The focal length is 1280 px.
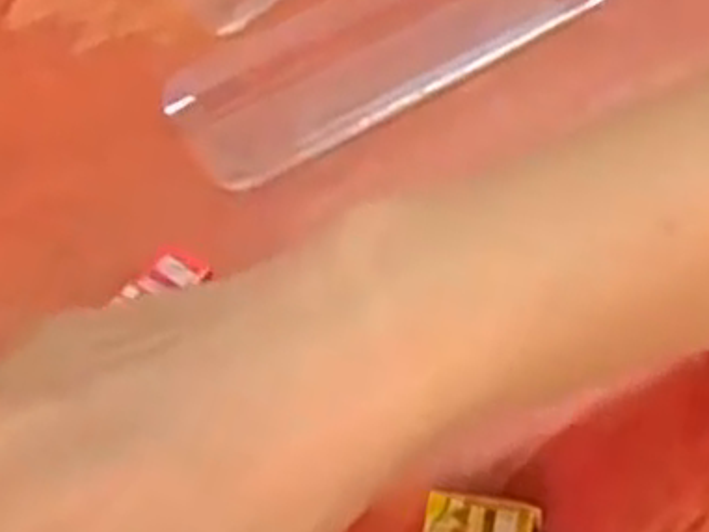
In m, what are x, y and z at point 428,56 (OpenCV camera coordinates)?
(0.023, -0.065, 0.393)

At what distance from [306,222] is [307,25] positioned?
0.240 ft

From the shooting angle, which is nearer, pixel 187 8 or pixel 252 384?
pixel 252 384

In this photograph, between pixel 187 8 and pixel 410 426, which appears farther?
pixel 187 8

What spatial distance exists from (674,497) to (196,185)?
155 millimetres

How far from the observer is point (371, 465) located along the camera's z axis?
24.3 centimetres

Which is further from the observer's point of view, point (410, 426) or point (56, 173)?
point (56, 173)

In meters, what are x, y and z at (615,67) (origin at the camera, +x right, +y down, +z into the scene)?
(0.080, -0.061, 0.390)

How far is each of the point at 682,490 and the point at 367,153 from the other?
130 mm

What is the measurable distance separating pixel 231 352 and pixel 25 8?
0.209 m

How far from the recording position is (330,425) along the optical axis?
0.241 meters

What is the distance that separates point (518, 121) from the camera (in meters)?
0.383

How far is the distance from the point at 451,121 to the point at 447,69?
0.76 inches

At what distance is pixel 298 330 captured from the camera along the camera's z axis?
0.801 feet

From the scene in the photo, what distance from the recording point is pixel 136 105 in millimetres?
385

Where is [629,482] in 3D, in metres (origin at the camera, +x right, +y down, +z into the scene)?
(0.069, 0.054, 0.323)

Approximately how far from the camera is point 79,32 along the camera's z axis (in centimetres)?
40.3

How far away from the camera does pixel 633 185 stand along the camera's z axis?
259 mm

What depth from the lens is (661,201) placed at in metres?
0.255

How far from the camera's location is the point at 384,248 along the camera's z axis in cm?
25.2

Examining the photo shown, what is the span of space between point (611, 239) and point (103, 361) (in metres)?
0.102
